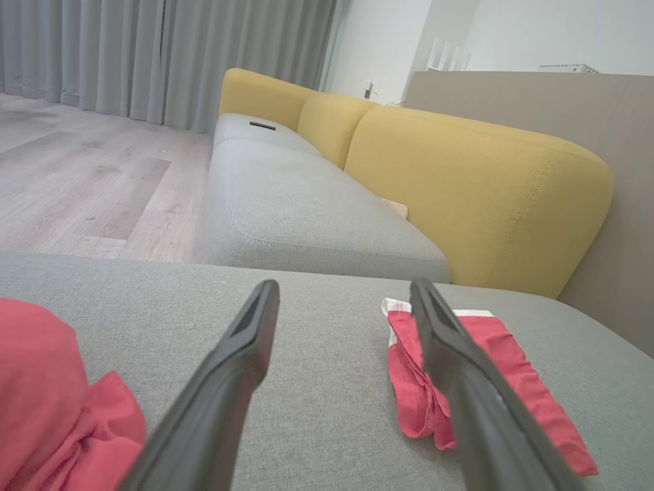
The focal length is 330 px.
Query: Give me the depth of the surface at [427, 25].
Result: The camera is 176 centimetres from the surface at [427, 25].
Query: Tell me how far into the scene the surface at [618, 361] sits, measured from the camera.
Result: It's about 46 centimetres away.
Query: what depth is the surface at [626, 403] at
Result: Maybe 36 centimetres.
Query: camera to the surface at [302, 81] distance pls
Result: 357 centimetres from the camera.
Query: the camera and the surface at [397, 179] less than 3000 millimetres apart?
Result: Yes.
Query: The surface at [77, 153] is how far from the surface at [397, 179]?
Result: They're about 181 centimetres apart.
